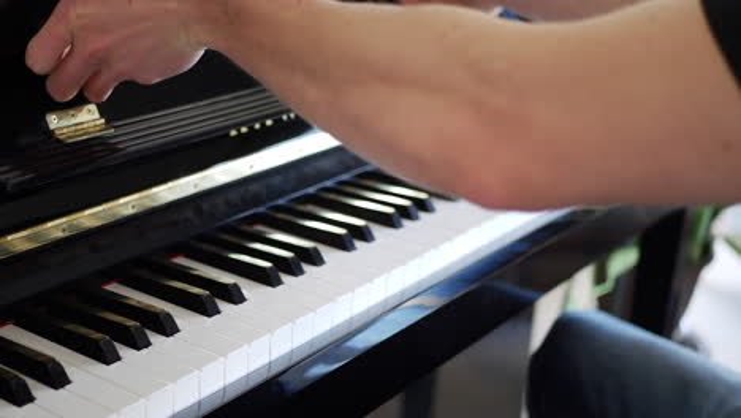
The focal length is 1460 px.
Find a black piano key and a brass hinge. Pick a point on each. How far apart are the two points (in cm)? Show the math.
Black piano key: pixel (197, 279), depth ~ 110.0 cm
Brass hinge: pixel (78, 124), depth ~ 110.8 cm
Gap across the image ~ 14.8 cm
Depth gap = 110.8 - 110.0 = 0.8 cm
Distance = sqrt(gap across the image**2 + depth gap**2) = sqrt(14.8**2 + 0.8**2) = 14.8 cm
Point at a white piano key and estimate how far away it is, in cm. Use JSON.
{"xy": [200, 333], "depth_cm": 103.1}
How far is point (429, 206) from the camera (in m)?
1.28
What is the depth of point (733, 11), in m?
0.80
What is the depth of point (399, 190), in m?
1.31
